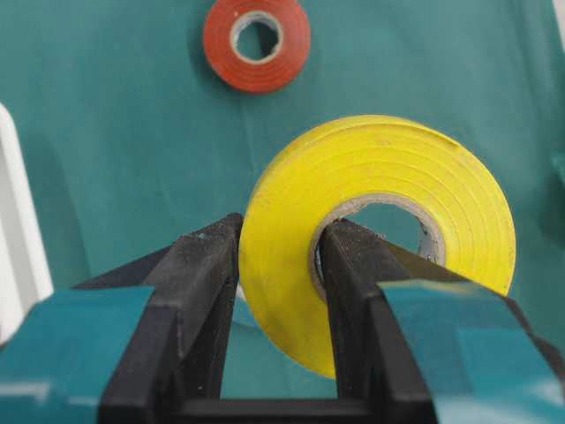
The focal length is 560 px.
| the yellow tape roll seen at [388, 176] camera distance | 14.3 cm |
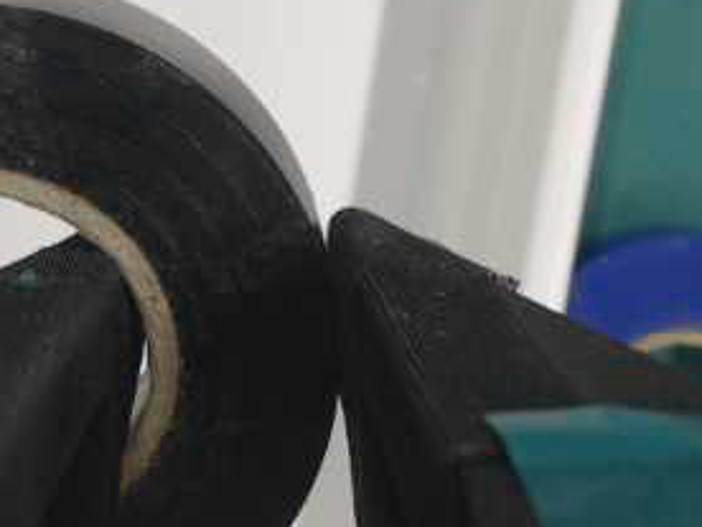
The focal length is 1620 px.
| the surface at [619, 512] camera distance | 8.8 cm |
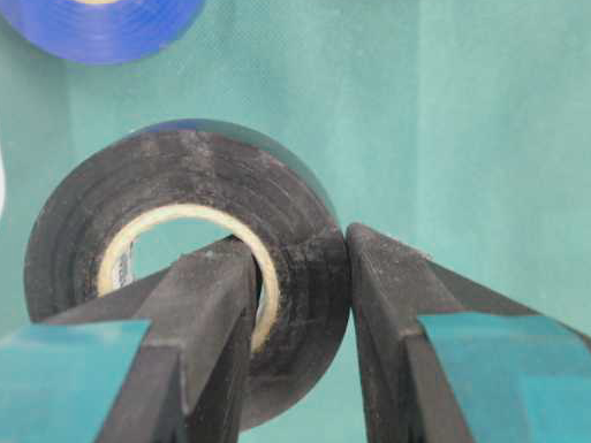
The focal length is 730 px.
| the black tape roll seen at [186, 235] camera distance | 27.3 cm |
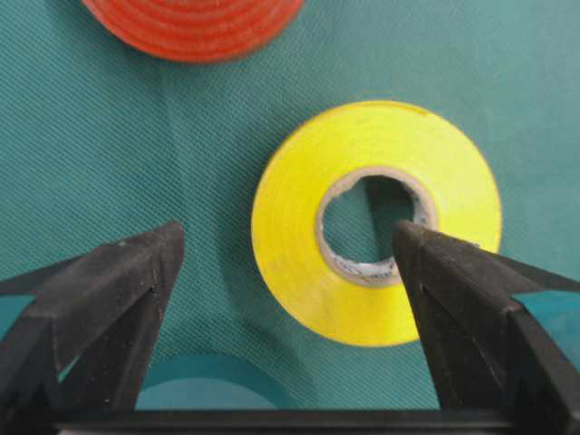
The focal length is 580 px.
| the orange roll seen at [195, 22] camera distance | 16.8 cm |
